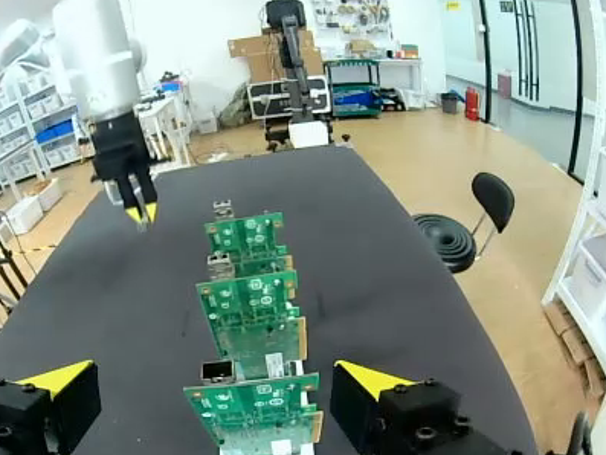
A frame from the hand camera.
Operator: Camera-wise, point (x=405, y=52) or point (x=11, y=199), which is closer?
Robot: point (x=11, y=199)
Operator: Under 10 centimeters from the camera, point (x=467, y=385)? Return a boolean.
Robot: false
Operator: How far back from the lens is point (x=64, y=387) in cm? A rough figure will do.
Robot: about 6 centimeters
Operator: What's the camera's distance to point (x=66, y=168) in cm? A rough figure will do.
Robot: about 373 centimeters
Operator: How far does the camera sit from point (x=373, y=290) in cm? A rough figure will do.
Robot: about 38 centimeters
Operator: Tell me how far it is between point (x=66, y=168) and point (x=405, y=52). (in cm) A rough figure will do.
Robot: about 514 centimeters
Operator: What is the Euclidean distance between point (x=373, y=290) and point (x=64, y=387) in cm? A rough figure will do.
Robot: about 36 centimeters
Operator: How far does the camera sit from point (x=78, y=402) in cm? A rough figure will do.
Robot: about 7 centimeters
